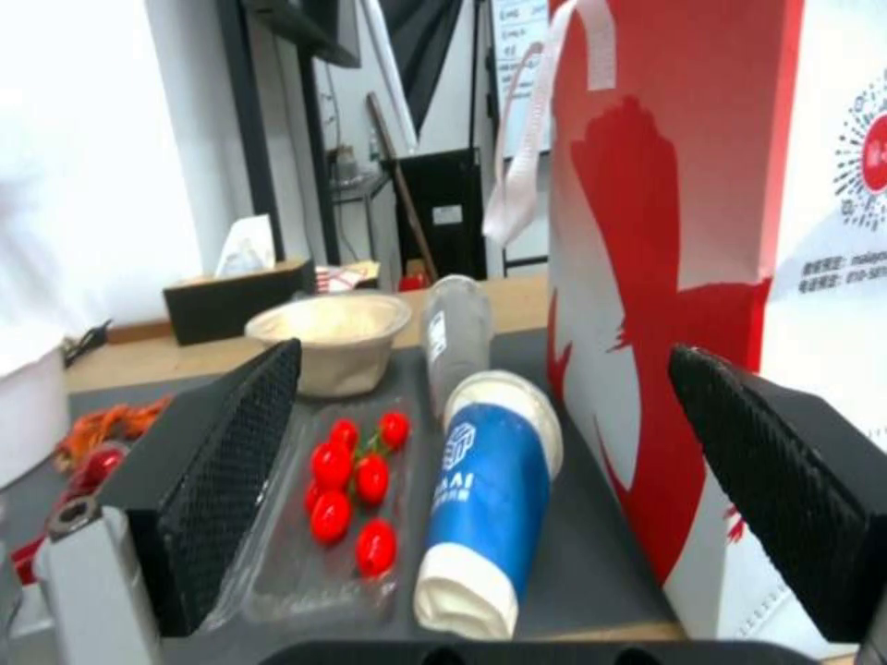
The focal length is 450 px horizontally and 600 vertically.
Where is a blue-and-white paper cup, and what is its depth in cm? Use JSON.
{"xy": [486, 500], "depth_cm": 27.1}
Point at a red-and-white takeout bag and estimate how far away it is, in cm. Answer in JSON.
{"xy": [702, 278], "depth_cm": 20.4}
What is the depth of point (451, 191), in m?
2.591
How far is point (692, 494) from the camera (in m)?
0.226
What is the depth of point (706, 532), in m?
0.218
